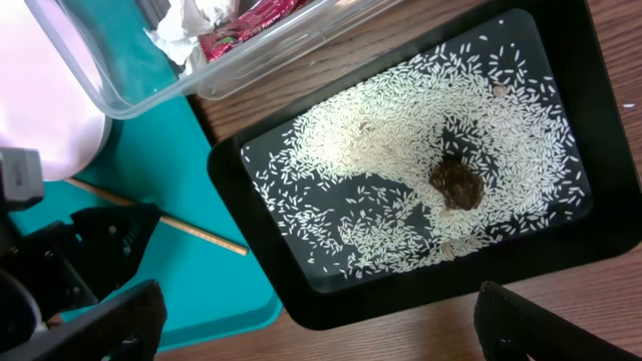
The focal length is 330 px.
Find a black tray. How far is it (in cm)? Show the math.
Position in the image: (594, 239)
Endpoints: (236, 221), (616, 109)
Apparent size = √((616 - 236)² + (221 - 109)²) = 396 px
Physical size ≈ 28.5 cm
Distance from the camera = focal length × physical size / apparent size = 330 × 28.5 / 396 = 23.8 cm
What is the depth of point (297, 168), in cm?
28.8
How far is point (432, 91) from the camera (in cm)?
24.5
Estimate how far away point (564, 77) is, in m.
0.223
